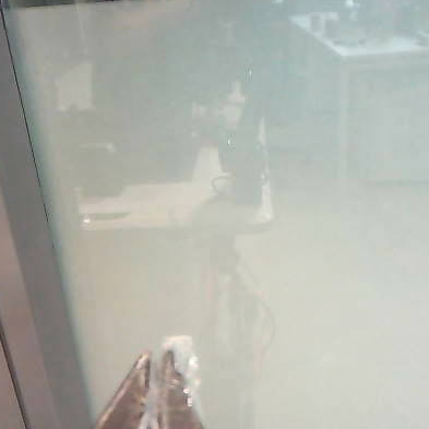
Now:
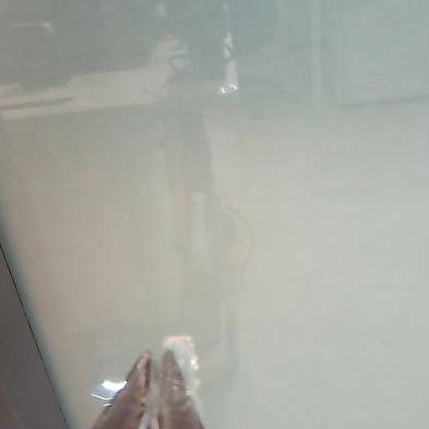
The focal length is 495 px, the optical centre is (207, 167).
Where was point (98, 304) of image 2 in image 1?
out of view
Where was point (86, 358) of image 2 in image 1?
out of view
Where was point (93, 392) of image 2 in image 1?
out of view
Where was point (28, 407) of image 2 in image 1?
out of view
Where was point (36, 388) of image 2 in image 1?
out of view
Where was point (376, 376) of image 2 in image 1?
out of view
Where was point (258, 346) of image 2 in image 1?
out of view
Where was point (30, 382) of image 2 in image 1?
out of view
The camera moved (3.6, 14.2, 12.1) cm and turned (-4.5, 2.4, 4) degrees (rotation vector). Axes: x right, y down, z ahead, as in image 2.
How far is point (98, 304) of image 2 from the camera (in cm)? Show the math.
Match in image 1: out of view, so can't triangulate
Depth ≈ 38.2 cm
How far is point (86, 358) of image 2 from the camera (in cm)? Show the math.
Match in image 1: out of view, so can't triangulate
Depth ≈ 40.5 cm
